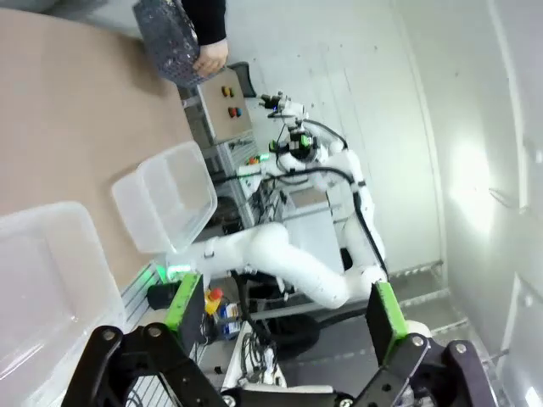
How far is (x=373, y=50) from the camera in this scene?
9.027 ft

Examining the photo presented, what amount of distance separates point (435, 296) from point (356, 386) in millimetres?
1405

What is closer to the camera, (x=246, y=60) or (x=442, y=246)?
(x=246, y=60)

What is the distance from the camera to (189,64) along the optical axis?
0.75 m

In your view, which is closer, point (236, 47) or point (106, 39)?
point (106, 39)

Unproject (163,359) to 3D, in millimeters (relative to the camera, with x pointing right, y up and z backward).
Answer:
(-35, -49, -87)

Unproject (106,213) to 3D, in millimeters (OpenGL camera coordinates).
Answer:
(-335, -11, -563)

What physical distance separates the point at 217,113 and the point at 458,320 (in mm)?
3164

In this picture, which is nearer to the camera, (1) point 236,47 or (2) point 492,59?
(2) point 492,59

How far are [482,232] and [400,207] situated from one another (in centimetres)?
102.0

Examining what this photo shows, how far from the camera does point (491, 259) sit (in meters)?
2.23

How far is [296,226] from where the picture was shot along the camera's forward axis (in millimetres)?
2003

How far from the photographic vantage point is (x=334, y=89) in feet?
9.54

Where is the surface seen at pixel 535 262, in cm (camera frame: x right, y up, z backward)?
(188.5, -38.9, -158.4)

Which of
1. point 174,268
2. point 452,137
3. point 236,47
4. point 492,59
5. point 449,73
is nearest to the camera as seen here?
point 174,268

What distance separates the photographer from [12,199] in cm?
34.4

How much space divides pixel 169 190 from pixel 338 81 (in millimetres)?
2577

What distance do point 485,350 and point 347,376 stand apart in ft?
4.86

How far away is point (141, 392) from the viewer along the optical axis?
65.7 centimetres

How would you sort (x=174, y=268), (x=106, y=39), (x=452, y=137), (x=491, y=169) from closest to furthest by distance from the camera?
(x=106, y=39) → (x=174, y=268) → (x=491, y=169) → (x=452, y=137)

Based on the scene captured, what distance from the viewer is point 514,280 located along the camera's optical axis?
1.87 metres

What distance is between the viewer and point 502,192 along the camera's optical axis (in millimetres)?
1933

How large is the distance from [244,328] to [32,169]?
1007 mm
